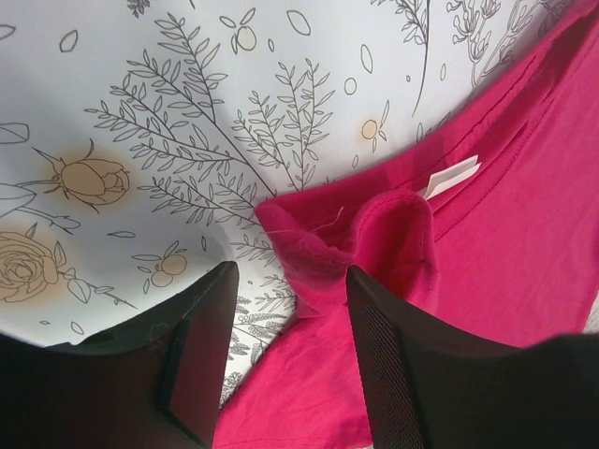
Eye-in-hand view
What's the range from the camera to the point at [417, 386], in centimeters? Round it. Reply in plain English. It's about 6 centimeters away.
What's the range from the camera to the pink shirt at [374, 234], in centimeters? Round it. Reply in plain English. It's about 16 centimeters away.
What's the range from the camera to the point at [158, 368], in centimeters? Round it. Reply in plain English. It's about 6 centimeters away.
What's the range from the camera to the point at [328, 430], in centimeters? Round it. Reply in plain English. It's about 28 centimeters away.
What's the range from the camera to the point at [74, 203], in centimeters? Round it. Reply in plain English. It's about 11 centimeters away.
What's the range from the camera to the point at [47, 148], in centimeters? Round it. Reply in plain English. It's about 10 centimeters away.
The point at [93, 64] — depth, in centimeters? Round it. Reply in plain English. It's roughly 10 centimeters from the lens.
